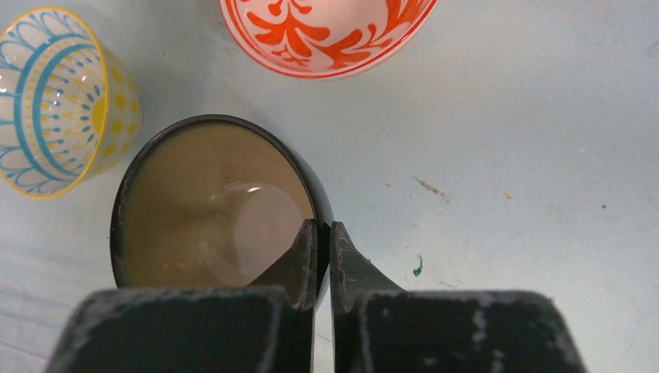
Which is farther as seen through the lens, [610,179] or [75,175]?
[75,175]

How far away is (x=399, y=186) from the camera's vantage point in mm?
196

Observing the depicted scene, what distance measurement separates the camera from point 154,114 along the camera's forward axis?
0.25 metres

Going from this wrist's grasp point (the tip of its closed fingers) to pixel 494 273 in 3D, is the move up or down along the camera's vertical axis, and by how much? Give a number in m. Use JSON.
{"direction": "down", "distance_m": 0.029}

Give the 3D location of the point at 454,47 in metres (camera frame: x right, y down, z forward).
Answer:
(0.069, -0.079, 0.186)

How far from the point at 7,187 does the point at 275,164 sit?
30.1cm

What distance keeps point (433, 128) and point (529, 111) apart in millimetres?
49

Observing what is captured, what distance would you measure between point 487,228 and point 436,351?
169 mm

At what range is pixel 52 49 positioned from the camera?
234mm

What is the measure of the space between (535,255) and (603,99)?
0.279ft

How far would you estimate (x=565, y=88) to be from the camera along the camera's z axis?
0.558ft

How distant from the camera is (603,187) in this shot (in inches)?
6.50

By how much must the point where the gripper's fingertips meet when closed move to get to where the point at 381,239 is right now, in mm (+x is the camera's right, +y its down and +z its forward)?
(31, 13, 50)

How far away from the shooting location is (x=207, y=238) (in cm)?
19.4

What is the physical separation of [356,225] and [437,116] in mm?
79

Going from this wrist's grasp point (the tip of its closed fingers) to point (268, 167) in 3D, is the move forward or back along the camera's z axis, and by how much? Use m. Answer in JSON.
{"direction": "forward", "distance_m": 0.026}

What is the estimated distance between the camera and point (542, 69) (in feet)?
0.57

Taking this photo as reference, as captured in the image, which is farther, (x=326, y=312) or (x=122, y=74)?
(x=122, y=74)

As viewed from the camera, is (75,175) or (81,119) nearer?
(75,175)

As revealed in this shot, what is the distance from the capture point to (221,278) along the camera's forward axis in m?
0.19

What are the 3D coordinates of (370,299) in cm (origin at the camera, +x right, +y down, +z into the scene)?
(0.4, 1.1, 3.3)

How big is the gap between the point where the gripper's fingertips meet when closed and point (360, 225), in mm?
58

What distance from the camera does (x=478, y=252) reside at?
18.3 centimetres

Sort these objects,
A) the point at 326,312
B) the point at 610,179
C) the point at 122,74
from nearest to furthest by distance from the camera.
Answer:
1. the point at 326,312
2. the point at 610,179
3. the point at 122,74

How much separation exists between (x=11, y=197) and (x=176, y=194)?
0.24m

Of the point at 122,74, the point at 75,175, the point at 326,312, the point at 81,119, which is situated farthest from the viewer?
the point at 81,119

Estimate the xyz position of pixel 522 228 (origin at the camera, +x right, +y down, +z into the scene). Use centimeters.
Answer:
(10.2, 2.2, 17.6)
